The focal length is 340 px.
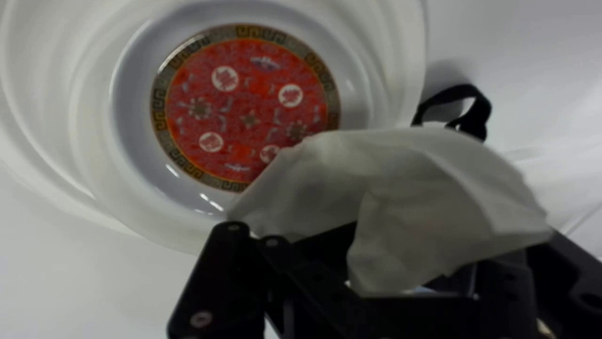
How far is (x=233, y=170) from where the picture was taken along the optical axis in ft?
0.476

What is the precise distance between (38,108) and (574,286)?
0.558ft

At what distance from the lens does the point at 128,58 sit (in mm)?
111

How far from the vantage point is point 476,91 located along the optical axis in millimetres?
152

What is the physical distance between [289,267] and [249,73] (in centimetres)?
6.7

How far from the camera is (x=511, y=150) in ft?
0.619

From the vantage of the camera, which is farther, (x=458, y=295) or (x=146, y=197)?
(x=146, y=197)

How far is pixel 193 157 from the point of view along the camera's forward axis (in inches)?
5.44

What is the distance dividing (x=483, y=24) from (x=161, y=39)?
11.7 cm

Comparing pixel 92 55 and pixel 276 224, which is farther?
pixel 276 224

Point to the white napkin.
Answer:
[400,188]

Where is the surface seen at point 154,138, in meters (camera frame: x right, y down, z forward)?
(-0.056, -0.013, 0.131)

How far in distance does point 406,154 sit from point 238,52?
0.072 metres

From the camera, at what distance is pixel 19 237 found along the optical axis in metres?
0.164

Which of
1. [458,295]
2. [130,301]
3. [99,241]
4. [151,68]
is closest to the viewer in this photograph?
[458,295]

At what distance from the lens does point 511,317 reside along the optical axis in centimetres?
7.5

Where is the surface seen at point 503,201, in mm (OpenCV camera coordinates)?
(71, 11, 122)

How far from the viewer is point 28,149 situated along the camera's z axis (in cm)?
12.6
